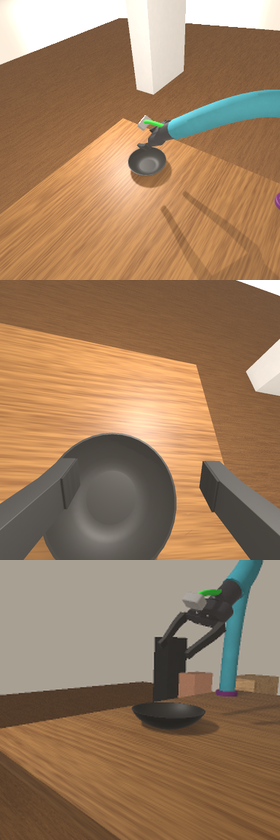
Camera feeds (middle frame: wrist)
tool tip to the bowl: 18.0 cm
